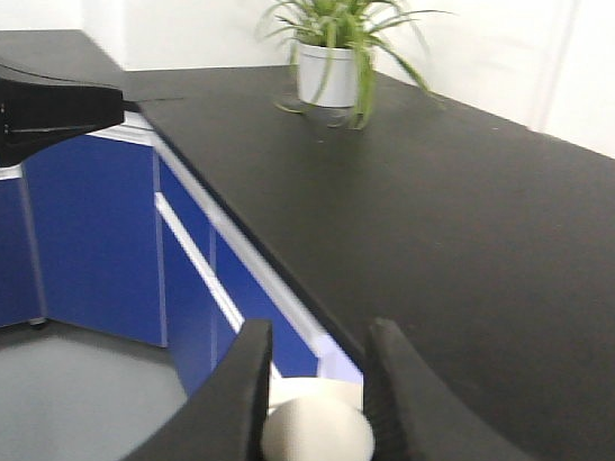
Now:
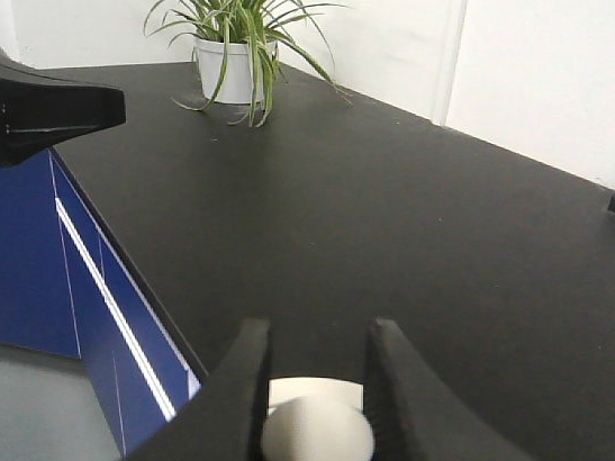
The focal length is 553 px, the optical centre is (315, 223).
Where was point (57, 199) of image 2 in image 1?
[159, 193]
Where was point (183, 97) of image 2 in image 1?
[284, 99]
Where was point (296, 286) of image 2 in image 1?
[433, 283]
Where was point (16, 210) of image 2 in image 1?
[120, 202]
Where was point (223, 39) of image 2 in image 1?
[326, 44]
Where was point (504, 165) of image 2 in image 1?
[614, 175]
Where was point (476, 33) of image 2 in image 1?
[585, 41]
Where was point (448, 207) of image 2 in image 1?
[566, 214]
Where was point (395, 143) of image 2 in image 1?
[497, 149]
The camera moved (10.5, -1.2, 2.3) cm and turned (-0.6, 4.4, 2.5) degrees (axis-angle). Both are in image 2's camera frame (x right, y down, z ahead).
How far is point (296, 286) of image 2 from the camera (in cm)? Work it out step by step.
In image 1: (433, 283)
Lens distortion: small
With the camera's turn undone = (433, 283) rotated by (0.6, -4.4, -2.5) degrees = (391, 272)
Disparity in x = 391 − 296 = 95 px
Pixels from centre = 391 − 315 = 76 px
Depth = (focal length × move right − pixels from centre × move ahead) / disparity = (553 × 10.5 − 76 × 2.3) / 95 = (5806.5 − 174.8) / 95 = 5631.7 / 95 = 59.3 cm
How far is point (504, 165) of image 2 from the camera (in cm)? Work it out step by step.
In image 1: (614, 175)
Lens distortion: small
With the camera's turn undone = (614, 175) rotated by (0.6, -4.4, -2.5) degrees = (559, 159)
Disparity in x = 559 − 504 = 55 px
Pixels from centre = 559 − 315 = 244 px
Depth = (focal length × move right − pixels from centre × move ahead) / disparity = (553 × 10.5 − 244 × 2.3) / 55 = (5806.5 − 561.2) / 55 = 5245.3 / 55 = 95.4 cm
